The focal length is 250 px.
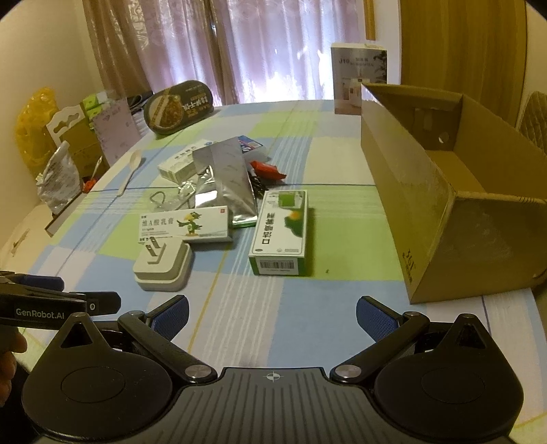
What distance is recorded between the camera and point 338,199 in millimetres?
350

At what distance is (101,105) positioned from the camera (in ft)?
3.657

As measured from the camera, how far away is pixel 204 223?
300mm

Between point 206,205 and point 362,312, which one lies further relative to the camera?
point 206,205

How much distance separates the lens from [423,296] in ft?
0.688

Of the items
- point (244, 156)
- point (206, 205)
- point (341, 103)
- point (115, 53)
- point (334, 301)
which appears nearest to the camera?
point (334, 301)

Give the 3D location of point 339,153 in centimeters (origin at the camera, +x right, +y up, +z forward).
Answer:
(12.3, 15.2, 44.3)

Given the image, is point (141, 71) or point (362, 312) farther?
point (141, 71)

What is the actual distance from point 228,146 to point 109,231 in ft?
0.808

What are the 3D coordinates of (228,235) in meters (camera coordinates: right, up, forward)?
(-0.051, 0.001, 0.297)

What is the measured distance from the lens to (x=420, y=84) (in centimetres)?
57.6

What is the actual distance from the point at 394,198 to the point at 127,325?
28.0 cm

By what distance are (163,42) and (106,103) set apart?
1.811ft

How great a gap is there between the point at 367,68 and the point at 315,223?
1.446 feet

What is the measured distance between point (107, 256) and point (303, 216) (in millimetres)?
289

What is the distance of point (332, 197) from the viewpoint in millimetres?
355

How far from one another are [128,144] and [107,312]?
143.0 centimetres

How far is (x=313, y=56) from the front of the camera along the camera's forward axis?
1223mm

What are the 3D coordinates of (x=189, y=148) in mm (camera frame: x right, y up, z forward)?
(-170, 180, 487)

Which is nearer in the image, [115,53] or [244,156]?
[244,156]

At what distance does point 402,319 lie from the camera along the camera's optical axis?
0.285 ft

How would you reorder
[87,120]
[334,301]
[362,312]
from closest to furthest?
[362,312], [334,301], [87,120]

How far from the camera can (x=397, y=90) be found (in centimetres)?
35.3
